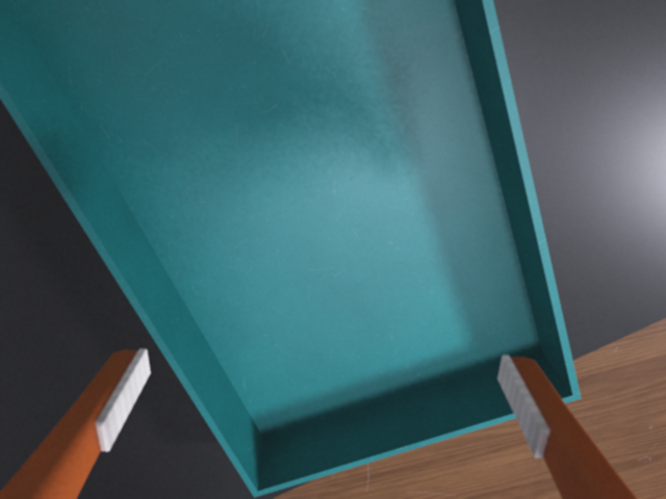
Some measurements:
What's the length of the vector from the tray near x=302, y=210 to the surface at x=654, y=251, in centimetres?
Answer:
16.3 cm
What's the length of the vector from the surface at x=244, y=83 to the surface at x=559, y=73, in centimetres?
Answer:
12.4 cm
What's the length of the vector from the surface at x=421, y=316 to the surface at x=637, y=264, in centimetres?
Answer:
10.3 cm
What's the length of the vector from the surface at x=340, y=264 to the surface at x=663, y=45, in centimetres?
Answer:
15.5 cm
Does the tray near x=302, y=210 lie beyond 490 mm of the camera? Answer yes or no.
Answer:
no
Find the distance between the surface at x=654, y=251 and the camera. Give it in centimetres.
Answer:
23.1 cm
